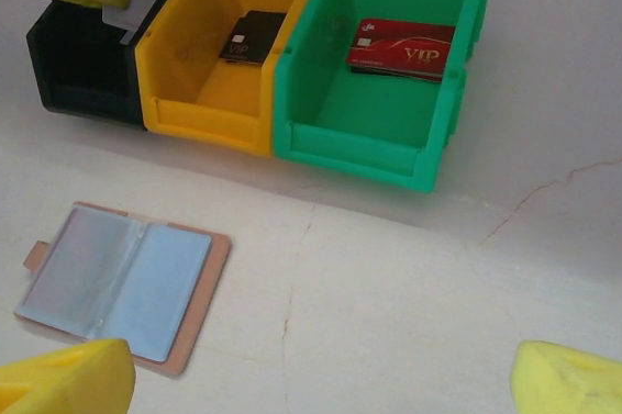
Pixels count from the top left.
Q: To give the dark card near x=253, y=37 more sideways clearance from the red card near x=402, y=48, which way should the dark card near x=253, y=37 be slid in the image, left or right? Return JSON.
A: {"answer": "left"}
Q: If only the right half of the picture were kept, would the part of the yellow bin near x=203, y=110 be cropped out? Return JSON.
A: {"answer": "yes"}
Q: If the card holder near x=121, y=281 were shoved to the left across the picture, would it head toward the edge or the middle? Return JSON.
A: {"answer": "the edge"}
